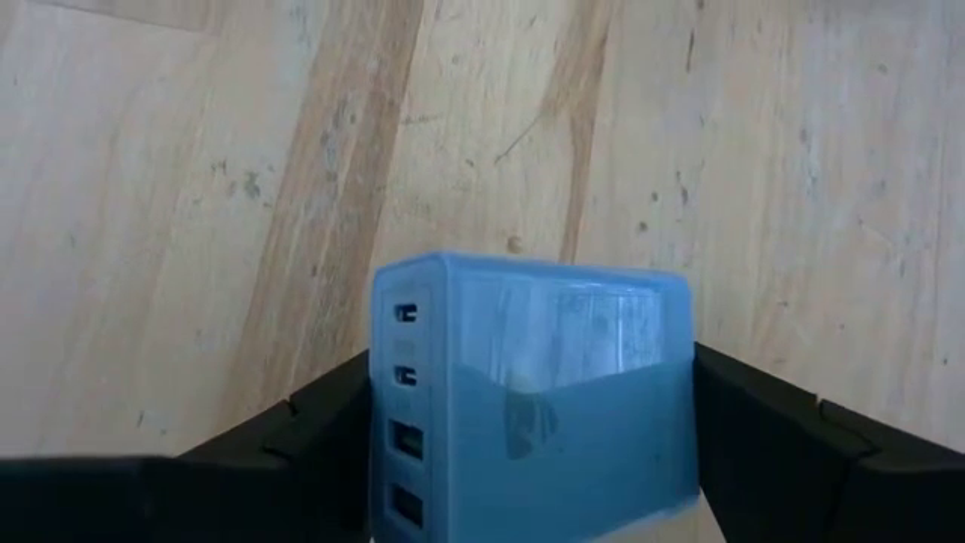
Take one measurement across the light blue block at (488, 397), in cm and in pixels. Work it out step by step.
Actual span: about 5.7 cm
Endpoints: (374, 397), (691, 397)
Span in pixels = 691 - 374 = 317 px
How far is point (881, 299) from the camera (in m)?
0.117
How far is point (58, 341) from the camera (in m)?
0.102
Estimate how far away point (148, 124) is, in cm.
10.7
